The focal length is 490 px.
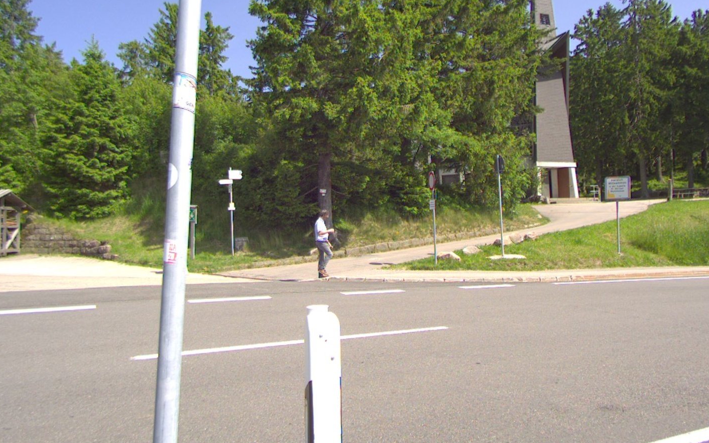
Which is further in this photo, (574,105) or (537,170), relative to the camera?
(574,105)

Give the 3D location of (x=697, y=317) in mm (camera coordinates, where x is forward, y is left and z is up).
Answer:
(7661, -5076, -1366)

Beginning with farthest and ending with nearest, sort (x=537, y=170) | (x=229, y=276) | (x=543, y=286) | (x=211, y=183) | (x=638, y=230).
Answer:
(x=537, y=170), (x=211, y=183), (x=638, y=230), (x=229, y=276), (x=543, y=286)

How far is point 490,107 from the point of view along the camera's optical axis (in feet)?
77.7

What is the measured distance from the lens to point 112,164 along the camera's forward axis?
2348 centimetres

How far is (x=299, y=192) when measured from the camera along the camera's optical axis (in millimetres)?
19640

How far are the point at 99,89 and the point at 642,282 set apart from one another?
78.8 ft

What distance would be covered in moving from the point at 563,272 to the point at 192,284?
9.47 metres

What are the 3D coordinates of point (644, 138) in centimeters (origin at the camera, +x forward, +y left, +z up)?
(5369, -3067, 848)

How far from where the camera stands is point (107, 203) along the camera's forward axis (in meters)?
23.1

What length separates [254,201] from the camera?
2191cm

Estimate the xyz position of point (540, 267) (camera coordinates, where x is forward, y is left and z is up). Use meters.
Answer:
(15.51, -5.68, -1.33)

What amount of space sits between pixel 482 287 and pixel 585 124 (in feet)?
168

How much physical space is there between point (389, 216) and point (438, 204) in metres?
3.10

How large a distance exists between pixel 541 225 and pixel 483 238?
4.54 m

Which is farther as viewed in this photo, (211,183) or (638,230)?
(211,183)

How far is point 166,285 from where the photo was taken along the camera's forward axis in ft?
33.4

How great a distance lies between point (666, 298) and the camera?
371 inches

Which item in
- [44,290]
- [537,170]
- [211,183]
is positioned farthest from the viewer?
[537,170]

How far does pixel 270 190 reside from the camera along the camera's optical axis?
2265cm

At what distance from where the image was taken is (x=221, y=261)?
1685 centimetres

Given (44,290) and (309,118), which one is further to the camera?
(309,118)

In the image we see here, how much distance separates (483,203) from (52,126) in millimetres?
21480
